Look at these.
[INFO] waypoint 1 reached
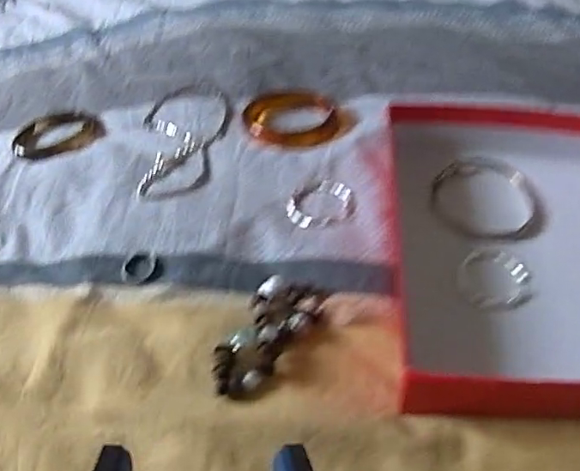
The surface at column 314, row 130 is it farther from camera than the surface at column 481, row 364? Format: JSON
{"answer": true}
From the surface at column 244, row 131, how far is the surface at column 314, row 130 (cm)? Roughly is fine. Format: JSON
{"answer_cm": 5}
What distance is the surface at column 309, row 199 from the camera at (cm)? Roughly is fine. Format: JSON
{"answer_cm": 34}
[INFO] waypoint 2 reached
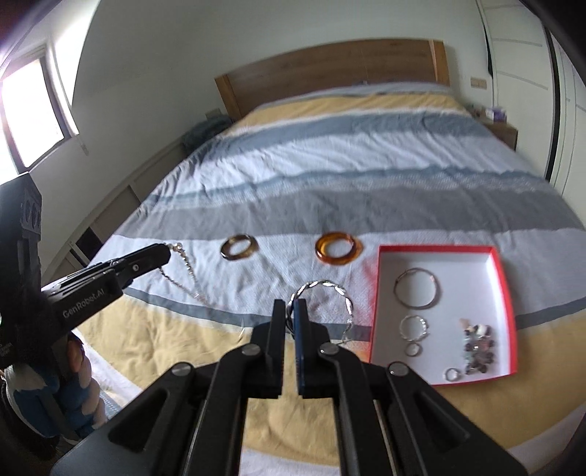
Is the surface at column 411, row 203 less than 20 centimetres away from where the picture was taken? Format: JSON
{"answer": false}
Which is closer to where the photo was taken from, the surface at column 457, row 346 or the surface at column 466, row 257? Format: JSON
{"answer": "surface at column 457, row 346"}
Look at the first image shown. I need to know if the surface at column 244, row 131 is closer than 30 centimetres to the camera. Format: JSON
{"answer": false}
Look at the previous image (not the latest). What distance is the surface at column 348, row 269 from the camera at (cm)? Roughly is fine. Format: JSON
{"answer_cm": 29}
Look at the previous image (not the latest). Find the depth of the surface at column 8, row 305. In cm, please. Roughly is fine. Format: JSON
{"answer_cm": 29}
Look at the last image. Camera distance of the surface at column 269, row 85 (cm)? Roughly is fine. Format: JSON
{"answer_cm": 146}
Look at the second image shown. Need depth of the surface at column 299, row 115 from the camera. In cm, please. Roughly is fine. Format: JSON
{"answer_cm": 118}
